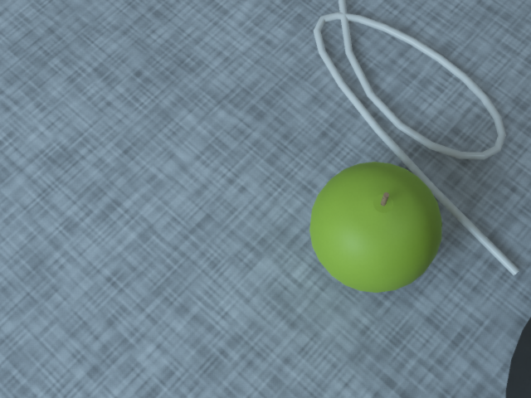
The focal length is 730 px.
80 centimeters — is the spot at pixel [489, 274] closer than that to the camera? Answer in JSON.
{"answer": true}
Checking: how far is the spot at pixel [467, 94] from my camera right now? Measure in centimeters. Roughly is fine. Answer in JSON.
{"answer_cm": 43}
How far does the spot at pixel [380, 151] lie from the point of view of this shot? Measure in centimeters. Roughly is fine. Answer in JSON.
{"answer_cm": 42}
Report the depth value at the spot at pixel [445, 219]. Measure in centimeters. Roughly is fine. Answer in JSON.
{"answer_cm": 40}
